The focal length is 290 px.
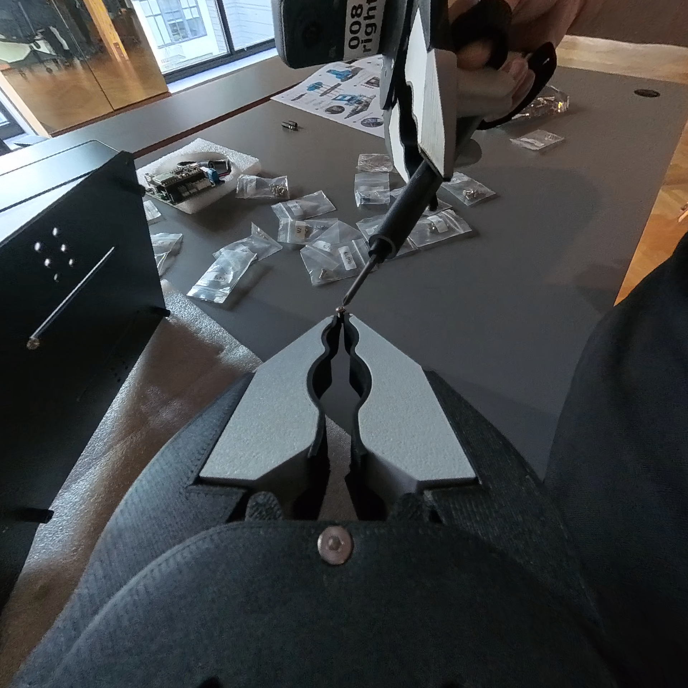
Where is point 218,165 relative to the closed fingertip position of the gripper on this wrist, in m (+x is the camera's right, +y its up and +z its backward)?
(-0.156, 0.210, -0.208)

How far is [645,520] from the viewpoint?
0.12 meters

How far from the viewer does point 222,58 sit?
3046 mm

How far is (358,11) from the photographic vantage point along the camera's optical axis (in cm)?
20.3

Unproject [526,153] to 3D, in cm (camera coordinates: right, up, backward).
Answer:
(23.9, 25.0, -37.8)

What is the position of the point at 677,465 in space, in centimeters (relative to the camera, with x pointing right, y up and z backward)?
(13.7, -5.0, -11.8)

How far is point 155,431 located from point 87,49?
3.16 m

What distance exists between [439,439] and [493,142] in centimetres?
48.0

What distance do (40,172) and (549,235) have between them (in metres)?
0.64

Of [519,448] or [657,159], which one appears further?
[657,159]

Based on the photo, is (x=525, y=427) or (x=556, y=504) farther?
(x=525, y=427)

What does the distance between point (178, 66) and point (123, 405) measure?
4.10m

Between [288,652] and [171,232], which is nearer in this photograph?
[288,652]

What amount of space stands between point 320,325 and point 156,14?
4.16 m

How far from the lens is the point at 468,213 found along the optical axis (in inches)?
12.32

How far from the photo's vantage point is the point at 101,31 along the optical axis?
1956 mm

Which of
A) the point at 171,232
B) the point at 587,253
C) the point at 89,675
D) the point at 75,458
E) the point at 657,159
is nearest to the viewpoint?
the point at 89,675

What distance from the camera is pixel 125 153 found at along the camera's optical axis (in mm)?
143

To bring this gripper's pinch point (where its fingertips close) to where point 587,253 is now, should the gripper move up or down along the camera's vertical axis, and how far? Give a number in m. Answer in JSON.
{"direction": "up", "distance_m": 0.071}

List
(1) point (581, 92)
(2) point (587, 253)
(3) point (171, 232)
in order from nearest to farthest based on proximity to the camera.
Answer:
(2) point (587, 253), (3) point (171, 232), (1) point (581, 92)

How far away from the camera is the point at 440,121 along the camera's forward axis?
0.15 metres

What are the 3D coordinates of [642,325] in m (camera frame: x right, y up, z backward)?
(0.170, 0.010, -0.164)

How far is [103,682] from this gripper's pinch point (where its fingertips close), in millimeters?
133

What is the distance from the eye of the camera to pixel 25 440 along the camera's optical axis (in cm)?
12.8

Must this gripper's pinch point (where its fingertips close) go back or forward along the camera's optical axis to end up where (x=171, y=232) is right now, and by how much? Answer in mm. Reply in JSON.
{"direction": "forward", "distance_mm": 160}

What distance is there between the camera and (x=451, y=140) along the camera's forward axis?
0.15m

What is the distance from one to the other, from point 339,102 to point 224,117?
7.75 inches
